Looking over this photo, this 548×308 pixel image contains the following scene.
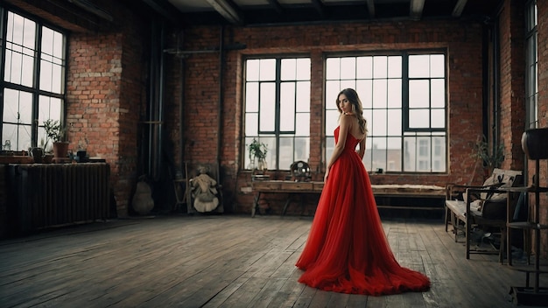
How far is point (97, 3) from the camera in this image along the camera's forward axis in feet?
24.3

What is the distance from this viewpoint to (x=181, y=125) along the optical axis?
909 centimetres

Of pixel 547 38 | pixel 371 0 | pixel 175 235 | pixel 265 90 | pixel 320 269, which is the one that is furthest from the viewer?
pixel 265 90

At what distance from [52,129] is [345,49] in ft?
17.0

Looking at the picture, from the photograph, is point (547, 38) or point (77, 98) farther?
point (77, 98)

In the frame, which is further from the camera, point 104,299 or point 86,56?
point 86,56

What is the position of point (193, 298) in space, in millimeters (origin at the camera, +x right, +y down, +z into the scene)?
(-545, 987, 3193)

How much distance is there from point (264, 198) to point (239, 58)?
2754 millimetres

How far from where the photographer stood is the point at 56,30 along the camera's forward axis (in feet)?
25.4

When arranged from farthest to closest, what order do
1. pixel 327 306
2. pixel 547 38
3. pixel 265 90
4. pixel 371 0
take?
pixel 265 90 → pixel 371 0 → pixel 547 38 → pixel 327 306

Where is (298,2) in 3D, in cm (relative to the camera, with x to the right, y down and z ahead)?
(43, -272, 841)

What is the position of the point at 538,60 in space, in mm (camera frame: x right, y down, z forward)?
(3073, -1082, 5441)

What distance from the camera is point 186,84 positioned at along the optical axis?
9250mm

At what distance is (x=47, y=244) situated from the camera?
5.30m

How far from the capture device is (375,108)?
8.68 meters

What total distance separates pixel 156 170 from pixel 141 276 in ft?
16.6

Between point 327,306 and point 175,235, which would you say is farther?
point 175,235

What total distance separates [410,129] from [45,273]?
6515 mm

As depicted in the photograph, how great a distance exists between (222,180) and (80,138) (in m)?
2.66

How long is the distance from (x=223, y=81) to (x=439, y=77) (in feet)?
13.2

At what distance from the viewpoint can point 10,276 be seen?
3.74 metres

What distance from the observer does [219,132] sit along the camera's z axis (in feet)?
29.6

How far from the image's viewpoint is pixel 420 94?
851 cm
